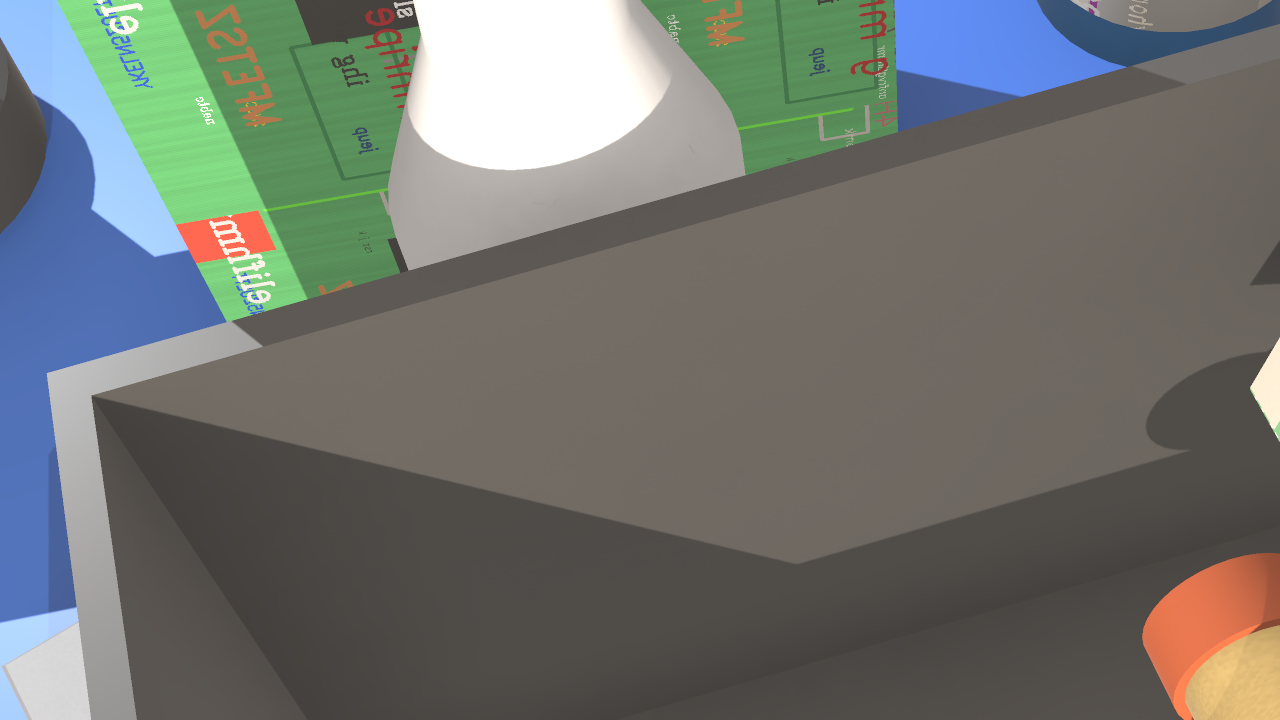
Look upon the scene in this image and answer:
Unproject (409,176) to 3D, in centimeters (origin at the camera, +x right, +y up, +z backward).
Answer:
(-3.7, 2.9, -34.4)

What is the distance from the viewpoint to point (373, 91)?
1.413ft

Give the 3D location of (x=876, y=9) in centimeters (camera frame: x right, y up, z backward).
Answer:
(4.7, 7.0, -42.8)

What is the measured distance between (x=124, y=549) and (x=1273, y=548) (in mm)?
257

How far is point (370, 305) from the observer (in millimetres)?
311

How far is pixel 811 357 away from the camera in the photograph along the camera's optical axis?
35.1 centimetres

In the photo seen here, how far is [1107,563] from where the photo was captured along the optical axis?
450 millimetres

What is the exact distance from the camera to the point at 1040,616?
0.453m

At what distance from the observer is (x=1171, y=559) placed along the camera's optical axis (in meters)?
0.456

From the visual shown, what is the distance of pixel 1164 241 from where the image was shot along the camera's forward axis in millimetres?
349

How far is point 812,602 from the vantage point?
429mm

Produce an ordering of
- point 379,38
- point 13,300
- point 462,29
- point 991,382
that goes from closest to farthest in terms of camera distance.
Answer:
point 462,29
point 991,382
point 379,38
point 13,300

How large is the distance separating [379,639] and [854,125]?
0.153m

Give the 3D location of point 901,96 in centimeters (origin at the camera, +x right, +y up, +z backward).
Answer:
(6.5, 6.5, -53.1)

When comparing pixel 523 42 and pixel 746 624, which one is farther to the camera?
pixel 746 624

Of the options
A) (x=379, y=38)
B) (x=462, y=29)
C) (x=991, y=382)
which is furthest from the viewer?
(x=379, y=38)

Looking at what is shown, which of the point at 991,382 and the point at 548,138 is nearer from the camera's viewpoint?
the point at 548,138

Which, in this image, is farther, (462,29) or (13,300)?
(13,300)

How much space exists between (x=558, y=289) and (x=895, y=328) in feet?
0.208

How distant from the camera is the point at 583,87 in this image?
318 millimetres

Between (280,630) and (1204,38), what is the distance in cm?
27.1

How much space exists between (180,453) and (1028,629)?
0.659 feet

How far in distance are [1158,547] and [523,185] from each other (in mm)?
188
